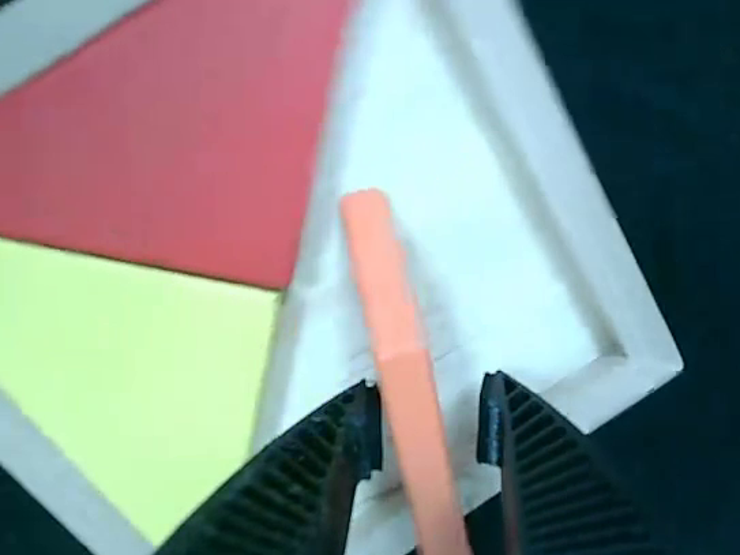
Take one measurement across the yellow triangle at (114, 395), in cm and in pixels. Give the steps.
Actual size ≈ 4.5 cm
Edge pixels: (97, 487), (139, 268)
Size in pixels = sqrt((139 - 97)^2 + (487 - 268)^2) = 223 px
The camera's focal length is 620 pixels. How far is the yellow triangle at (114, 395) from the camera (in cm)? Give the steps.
Depth = focal length * actual size / size in pixels = 620 * 4.5 / 223 = 12.5 cm
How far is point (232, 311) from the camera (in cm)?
12.0
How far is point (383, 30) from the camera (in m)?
0.11
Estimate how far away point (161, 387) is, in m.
0.12
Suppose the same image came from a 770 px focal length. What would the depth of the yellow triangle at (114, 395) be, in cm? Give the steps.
Depth = focal length * actual size / size in pixels = 770 * 4.5 / 223 = 15.5 cm
